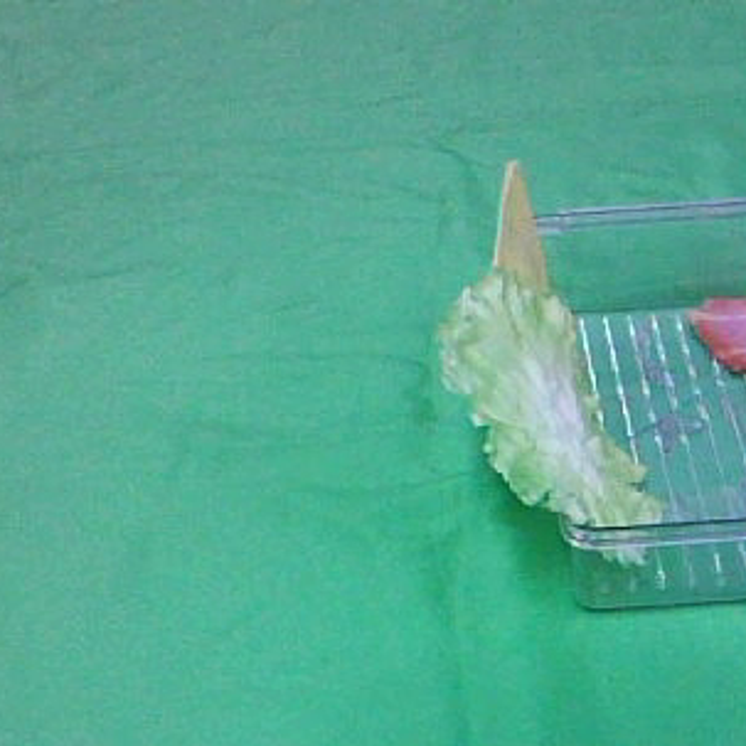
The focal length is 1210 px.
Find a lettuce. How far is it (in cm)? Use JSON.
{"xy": [510, 345], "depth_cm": 43.8}
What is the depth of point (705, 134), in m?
0.66
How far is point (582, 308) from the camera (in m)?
0.56
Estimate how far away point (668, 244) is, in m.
0.55
